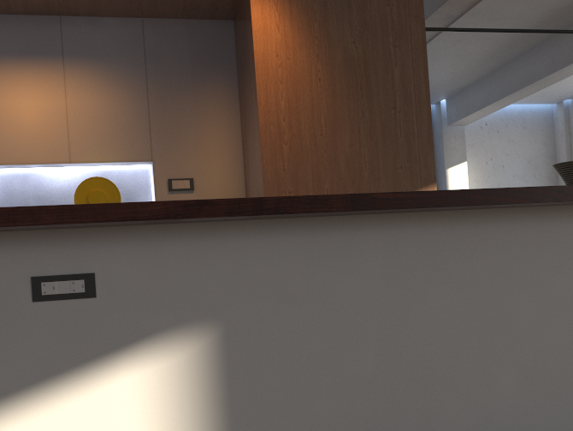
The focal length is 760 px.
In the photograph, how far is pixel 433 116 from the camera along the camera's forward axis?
48.8 feet

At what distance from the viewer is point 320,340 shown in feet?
7.21

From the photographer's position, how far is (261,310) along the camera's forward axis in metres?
2.17

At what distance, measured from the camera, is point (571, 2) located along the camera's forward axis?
9535 mm

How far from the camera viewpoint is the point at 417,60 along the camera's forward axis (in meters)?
4.67

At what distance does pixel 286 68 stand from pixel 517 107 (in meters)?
11.9

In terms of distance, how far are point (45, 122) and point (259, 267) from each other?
116 inches

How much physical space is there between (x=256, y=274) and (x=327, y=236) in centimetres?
24

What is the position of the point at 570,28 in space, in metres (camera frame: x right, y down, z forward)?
(3.92, -2.56, 10.50)

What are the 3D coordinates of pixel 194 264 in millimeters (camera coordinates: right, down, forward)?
(-258, 138, 2136)

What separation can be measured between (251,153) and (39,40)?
1.43 m

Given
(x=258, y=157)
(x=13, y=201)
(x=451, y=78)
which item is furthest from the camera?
(x=451, y=78)

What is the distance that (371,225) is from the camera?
227 centimetres

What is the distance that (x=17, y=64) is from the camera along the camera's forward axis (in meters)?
4.67

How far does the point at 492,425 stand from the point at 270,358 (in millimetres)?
740

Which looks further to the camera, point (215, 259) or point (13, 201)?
point (13, 201)

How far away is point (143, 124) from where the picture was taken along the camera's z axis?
15.8 feet

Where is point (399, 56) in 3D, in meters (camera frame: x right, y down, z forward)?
(0.69, -0.96, 4.64)

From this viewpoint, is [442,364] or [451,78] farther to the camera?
[451,78]

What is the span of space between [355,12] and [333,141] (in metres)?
0.79

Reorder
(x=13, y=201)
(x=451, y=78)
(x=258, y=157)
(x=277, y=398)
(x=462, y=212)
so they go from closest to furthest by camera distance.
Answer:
1. (x=277, y=398)
2. (x=462, y=212)
3. (x=258, y=157)
4. (x=13, y=201)
5. (x=451, y=78)

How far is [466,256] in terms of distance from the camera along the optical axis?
233cm

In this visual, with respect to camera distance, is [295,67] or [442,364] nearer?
[442,364]
